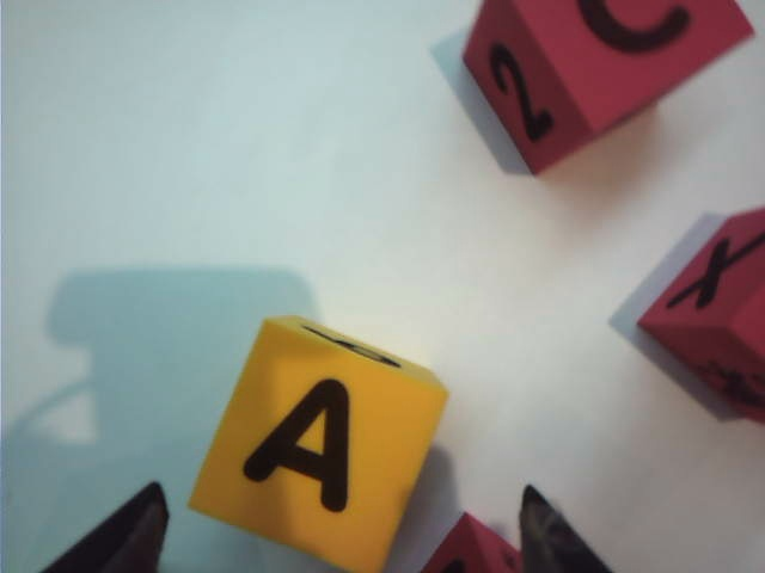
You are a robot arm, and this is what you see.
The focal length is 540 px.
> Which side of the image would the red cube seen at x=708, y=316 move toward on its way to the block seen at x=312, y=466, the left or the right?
left
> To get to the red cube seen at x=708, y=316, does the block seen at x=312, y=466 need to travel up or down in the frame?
up
